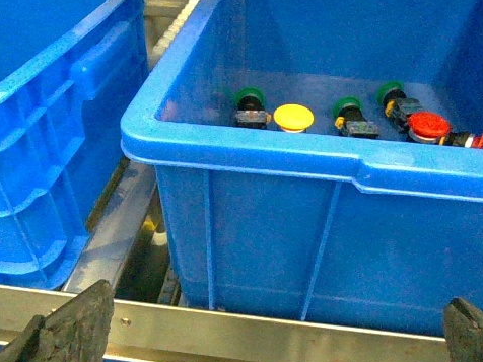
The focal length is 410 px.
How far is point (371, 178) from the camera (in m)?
0.179
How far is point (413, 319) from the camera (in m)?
0.280
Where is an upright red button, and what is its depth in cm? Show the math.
Pixel: (428, 127)
Opposite edges: (407, 125), (450, 128)
Apparent span = sqrt((450 - 407)^2 + (128 - 125)^2) = 43 px
Physical span ≈ 4.8 cm
Depth = focal length * physical span / apparent span = 410 * 4.8 / 43 = 45.8 cm
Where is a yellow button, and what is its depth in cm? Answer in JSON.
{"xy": [292, 116], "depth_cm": 45.4}
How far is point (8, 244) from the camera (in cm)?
28.5
